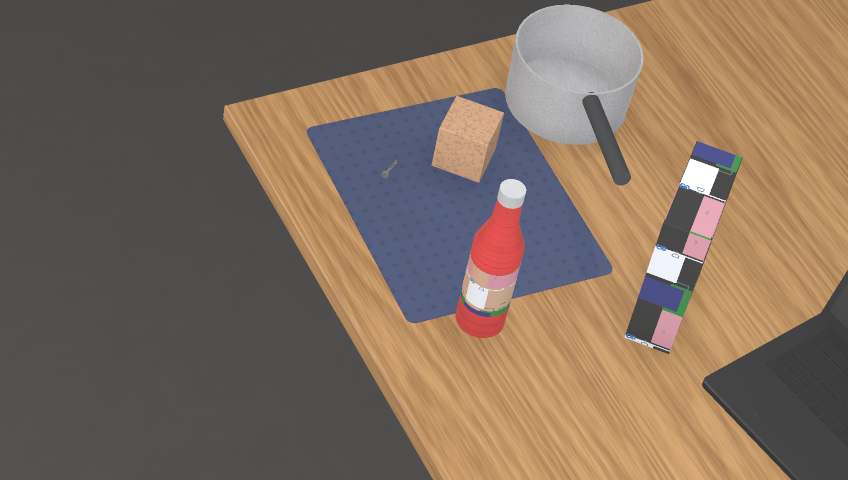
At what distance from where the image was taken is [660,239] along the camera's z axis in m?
2.378

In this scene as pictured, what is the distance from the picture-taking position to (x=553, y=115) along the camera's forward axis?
2686mm

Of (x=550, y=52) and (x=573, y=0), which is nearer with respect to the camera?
(x=550, y=52)

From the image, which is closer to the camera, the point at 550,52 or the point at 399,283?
the point at 399,283

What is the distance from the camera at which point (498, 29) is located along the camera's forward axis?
4181 millimetres

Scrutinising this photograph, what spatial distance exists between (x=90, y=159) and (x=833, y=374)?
172.0cm

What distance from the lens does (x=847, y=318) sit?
2543mm

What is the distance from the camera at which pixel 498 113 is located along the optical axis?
263.9 centimetres

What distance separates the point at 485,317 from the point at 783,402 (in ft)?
1.212

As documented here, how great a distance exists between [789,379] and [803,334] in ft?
0.257

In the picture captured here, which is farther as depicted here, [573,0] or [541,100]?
[573,0]

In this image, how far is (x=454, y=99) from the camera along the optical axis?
9.010ft

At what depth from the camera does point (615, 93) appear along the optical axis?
266.6 centimetres

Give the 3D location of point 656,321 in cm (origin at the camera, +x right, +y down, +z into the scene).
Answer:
(27.7, 9.7, 247.4)

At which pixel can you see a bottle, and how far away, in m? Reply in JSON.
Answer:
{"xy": [493, 266], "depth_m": 2.384}

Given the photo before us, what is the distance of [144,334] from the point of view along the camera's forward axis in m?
3.537

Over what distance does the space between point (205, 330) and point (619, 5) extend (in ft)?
4.068

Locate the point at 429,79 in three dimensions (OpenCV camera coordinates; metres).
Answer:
(0.007, -0.214, 2.767)
